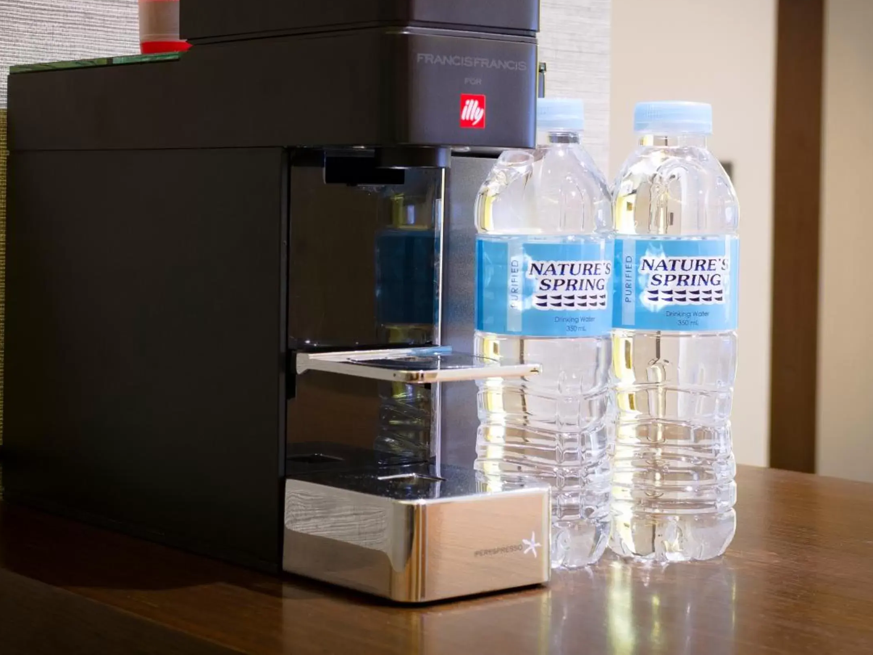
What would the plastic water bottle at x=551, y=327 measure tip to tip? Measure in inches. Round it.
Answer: 8
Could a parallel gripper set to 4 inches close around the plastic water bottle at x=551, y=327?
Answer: Yes
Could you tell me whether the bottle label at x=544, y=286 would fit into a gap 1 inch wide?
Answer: No
